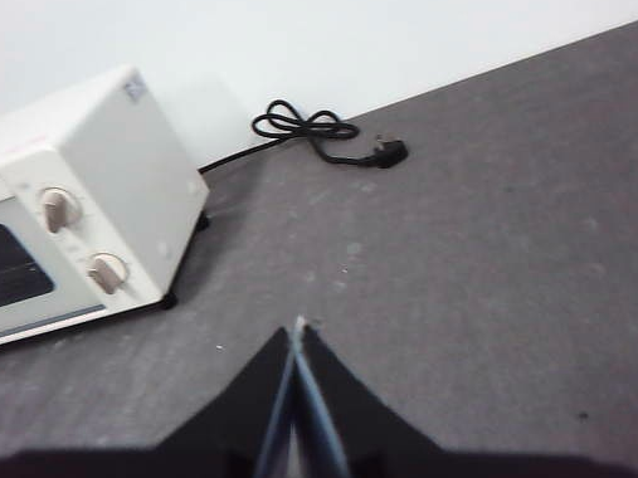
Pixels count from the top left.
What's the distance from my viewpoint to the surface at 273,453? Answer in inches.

3.8

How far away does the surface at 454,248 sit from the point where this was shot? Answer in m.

0.492

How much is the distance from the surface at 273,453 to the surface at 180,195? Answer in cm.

56.0

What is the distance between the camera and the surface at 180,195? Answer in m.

0.630

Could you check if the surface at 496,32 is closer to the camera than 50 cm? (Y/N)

N

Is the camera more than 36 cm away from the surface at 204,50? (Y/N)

Y

